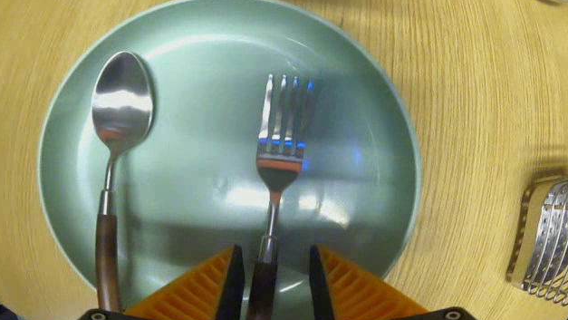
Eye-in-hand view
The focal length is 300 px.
From the camera, how far is the spot at x=152, y=71 in inches? Leave out the unit.
Answer:
6.2
Looking at this photo, would you say the spot at x=74, y=36 is nearer to the camera than the spot at x=164, y=304? Write 1 for yes and 0 for no.
Answer:
0
Report the depth value at the spot at x=352, y=16. [inches] Leave out the unit.
Answer:
6.6
How far away does the spot at x=52, y=259 sit from the point where this was shot in inches? Leave out the unit.
Answer:
6.7
what depth is the spot at x=478, y=79 at
[inches] Leave out the unit.
Answer:
6.6
